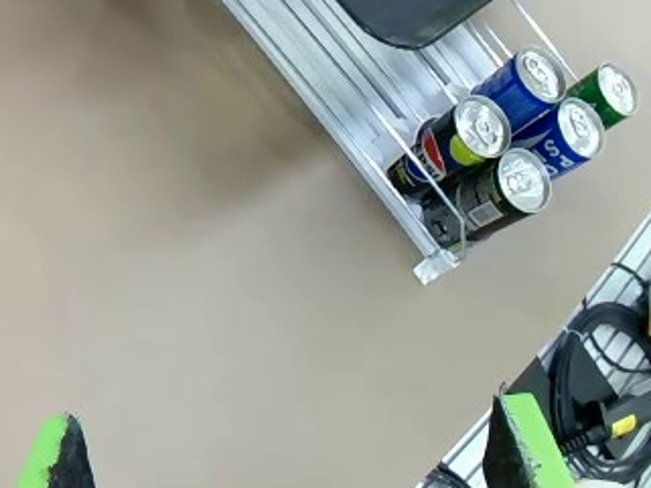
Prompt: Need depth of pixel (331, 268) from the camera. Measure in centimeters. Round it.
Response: around 61 centimeters

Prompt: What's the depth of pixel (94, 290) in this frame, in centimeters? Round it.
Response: around 52 centimeters

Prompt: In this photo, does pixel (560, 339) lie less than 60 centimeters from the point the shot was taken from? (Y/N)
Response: N

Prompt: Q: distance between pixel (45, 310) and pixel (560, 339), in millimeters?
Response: around 610 millimeters

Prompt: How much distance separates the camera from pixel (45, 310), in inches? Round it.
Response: around 20 inches

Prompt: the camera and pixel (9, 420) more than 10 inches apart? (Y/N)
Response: Y

